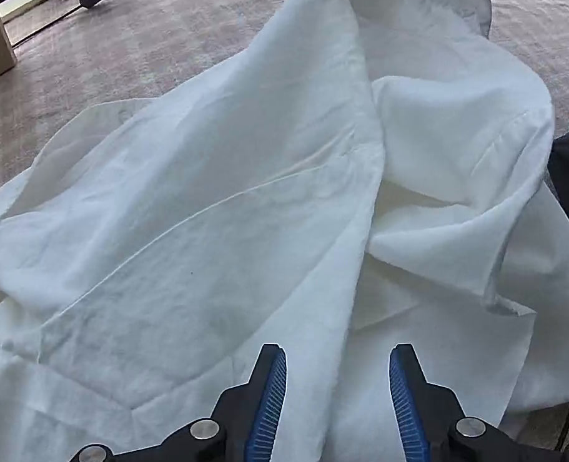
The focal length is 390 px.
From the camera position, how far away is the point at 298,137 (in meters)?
0.20

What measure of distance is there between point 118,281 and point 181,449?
5.17 inches

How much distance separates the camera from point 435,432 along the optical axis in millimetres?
67

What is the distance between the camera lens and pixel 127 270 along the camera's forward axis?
0.18 metres

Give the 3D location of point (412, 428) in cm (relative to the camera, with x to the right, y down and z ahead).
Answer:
(2.7, 4.3, 7.3)

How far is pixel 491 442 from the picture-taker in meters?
0.06

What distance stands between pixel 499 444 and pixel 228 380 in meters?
0.13

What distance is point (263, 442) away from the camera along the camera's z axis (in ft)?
0.25

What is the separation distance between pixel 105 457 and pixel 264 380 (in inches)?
1.72

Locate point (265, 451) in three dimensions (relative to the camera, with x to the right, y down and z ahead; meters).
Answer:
(-0.006, 0.049, 0.076)

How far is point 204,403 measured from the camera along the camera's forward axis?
162 mm

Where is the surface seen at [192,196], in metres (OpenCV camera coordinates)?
(-0.047, -0.018, 0.193)

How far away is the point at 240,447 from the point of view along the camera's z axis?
0.07 m

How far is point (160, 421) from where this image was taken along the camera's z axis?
0.520 ft

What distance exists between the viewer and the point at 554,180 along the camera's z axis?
0.727 feet
